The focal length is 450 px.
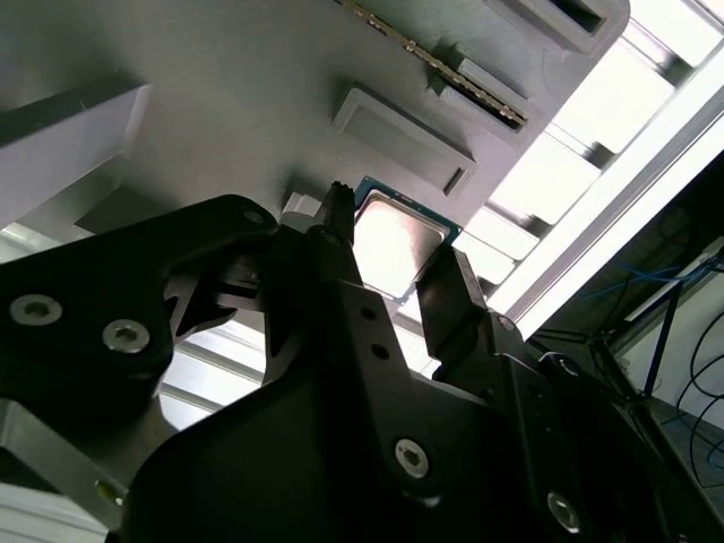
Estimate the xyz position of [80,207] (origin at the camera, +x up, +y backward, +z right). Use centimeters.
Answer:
(2.8, -20.3, -12.8)

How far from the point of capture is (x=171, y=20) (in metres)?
0.161

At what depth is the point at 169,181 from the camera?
194 millimetres

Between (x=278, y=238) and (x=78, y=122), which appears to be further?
(x=78, y=122)

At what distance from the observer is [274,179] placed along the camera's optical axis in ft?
0.633

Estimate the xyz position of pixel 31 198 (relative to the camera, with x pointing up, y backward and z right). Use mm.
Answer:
(21, -133, -99)

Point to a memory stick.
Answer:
(437, 57)

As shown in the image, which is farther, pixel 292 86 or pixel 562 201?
pixel 562 201

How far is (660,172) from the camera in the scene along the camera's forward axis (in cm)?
19.6

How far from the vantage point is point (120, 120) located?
0.168 m

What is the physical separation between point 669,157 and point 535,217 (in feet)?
0.196

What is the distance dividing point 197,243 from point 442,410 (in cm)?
6.0

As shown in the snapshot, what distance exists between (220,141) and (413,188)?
3.28 inches

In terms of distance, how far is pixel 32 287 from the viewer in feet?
0.224

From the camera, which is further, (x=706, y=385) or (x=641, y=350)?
(x=706, y=385)

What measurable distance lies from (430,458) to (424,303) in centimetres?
9.8

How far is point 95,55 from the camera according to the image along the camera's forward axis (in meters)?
0.168

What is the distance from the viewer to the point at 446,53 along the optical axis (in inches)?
6.49

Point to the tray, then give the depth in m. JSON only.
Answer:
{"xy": [226, 103], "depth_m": 0.176}

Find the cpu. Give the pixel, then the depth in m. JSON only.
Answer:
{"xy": [390, 241], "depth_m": 0.160}
